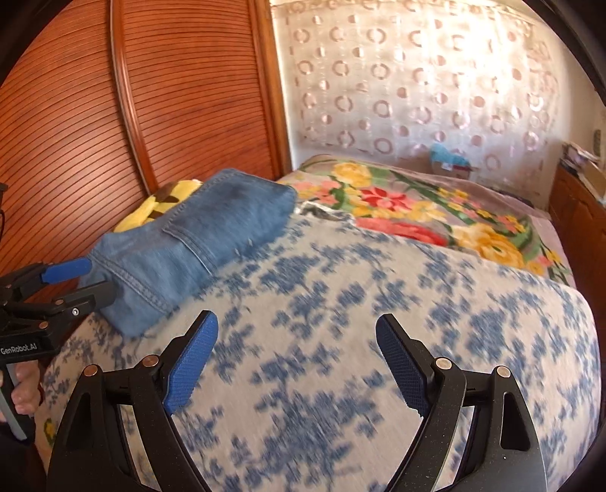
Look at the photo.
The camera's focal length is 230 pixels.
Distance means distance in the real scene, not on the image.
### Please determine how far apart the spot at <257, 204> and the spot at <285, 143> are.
199.9 cm

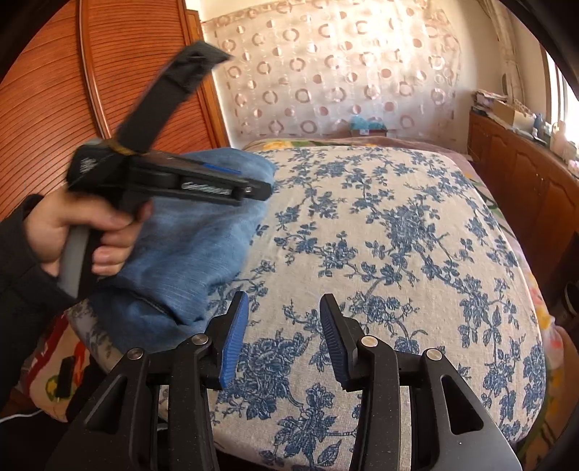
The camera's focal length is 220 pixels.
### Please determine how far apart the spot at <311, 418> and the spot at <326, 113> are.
215.9 cm

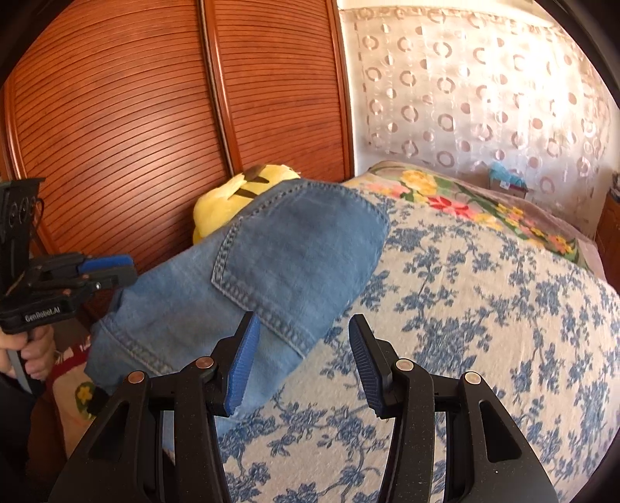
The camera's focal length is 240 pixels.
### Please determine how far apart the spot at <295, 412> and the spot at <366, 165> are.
234.9 cm

